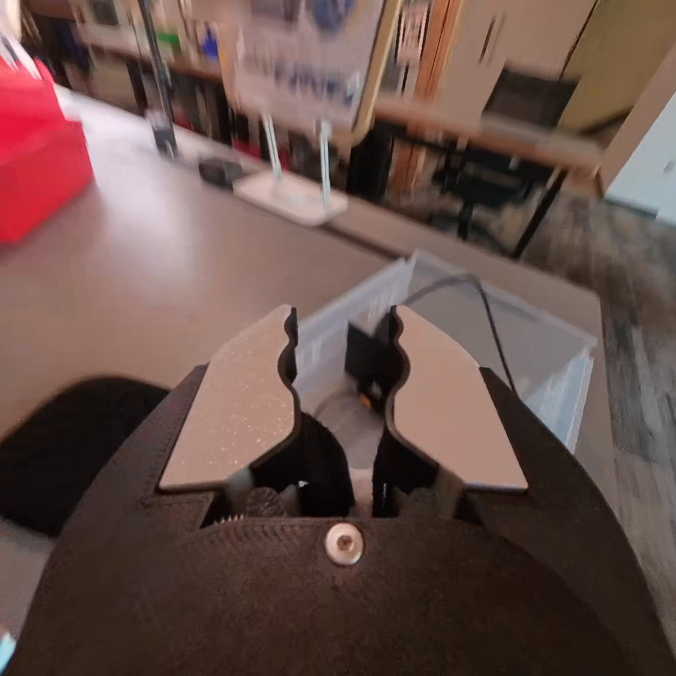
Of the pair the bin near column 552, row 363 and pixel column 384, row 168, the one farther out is pixel column 384, row 168.
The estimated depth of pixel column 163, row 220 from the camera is 55.6 cm.
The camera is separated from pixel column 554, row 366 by 33.8 cm.
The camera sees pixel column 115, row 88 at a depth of 394.9 cm.
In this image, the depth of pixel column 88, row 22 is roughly 414.6 cm.
